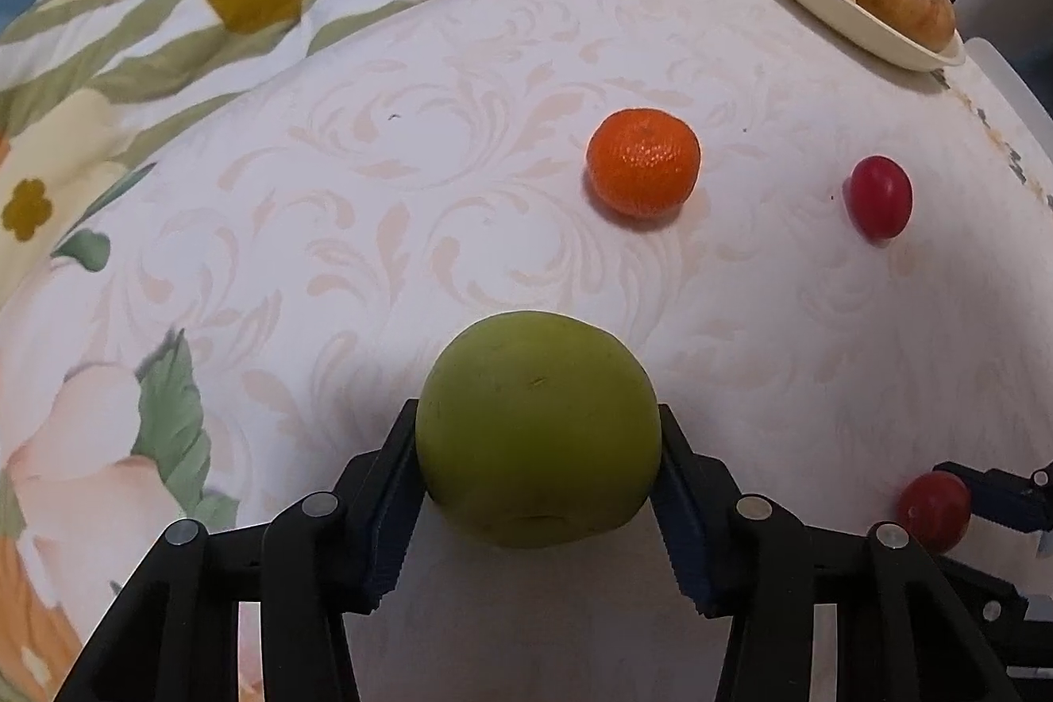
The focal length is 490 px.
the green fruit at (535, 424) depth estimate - 8 centimetres
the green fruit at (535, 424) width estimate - 5 centimetres
